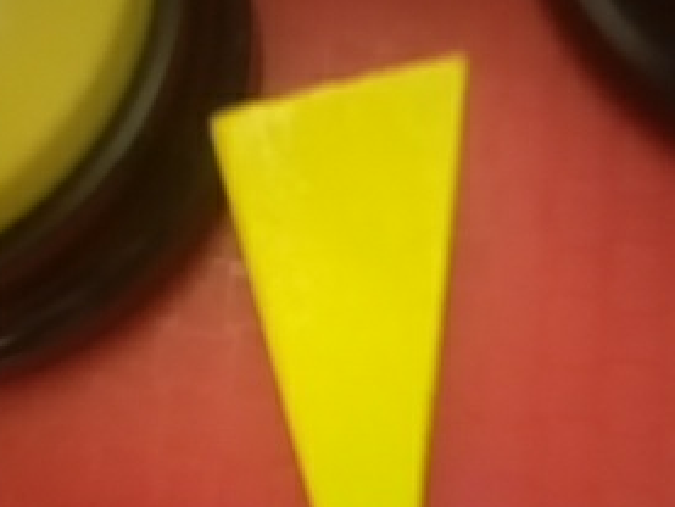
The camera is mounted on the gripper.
Q1. How far is the surface at (x=386, y=152) away from the wedge at (x=354, y=349) in centimeters?
A1. 2.0

Q2. Between the surface at (x=286, y=493) and the wedge at (x=354, y=349), which is nearer the lens?
A2. wedge at (x=354, y=349)

Q3. Distance from the surface at (x=620, y=3) to the surface at (x=405, y=93) in centimeters?
A3. 4.0

Q4. Please report the distance between the lens and the surface at (x=488, y=240). Measure in centimeters.
A4. 10.8

